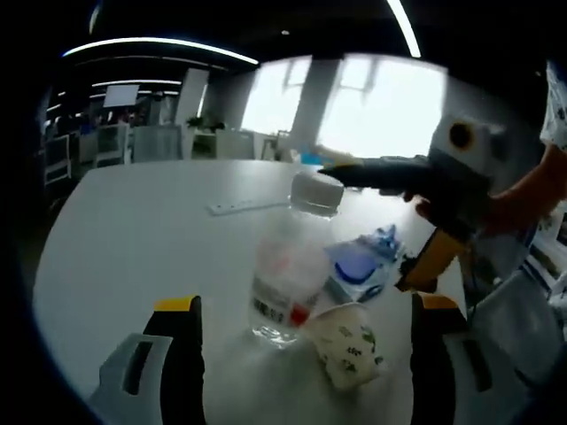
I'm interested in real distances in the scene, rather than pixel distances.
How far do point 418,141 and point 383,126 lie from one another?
545 millimetres

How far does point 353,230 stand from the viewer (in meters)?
0.514

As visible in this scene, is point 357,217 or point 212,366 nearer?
point 212,366

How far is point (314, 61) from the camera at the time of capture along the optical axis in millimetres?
2538

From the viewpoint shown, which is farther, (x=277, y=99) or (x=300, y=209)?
(x=277, y=99)

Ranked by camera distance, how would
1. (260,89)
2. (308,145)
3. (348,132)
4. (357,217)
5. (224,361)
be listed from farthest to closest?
(260,89) → (308,145) → (348,132) → (357,217) → (224,361)

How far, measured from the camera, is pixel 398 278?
1.131ft

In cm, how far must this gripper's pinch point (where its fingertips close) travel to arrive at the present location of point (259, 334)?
8.9

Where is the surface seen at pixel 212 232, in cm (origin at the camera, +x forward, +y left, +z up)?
(33.4, 17.2, -2.9)

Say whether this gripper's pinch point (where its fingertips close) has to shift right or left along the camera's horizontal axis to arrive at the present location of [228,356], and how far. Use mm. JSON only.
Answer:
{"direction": "left", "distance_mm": 72}

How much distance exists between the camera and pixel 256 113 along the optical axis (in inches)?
142.07

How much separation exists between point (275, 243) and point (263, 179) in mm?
668

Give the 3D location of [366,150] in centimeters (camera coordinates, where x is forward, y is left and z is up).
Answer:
(245.0, -92.8, 95.6)

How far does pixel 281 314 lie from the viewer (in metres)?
0.130

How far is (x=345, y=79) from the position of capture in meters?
2.361

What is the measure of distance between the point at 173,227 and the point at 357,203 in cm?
70.8

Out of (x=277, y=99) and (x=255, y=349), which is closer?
(x=255, y=349)

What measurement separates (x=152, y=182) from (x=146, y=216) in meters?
0.231

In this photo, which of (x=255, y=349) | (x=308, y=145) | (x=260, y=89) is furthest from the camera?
(x=260, y=89)

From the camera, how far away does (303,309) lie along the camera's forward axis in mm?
130

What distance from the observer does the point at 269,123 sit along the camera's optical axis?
3.440m

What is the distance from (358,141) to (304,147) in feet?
3.163

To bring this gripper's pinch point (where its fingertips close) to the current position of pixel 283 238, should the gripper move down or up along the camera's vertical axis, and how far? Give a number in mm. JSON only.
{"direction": "up", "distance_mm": 37}

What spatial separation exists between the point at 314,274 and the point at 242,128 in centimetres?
459.6

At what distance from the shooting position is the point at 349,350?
129 millimetres

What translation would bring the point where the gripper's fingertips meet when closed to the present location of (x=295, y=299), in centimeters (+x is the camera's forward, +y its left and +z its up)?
(0.0, 0.1, -0.8)

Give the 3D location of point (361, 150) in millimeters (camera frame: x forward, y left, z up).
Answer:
(2493, -875, 967)
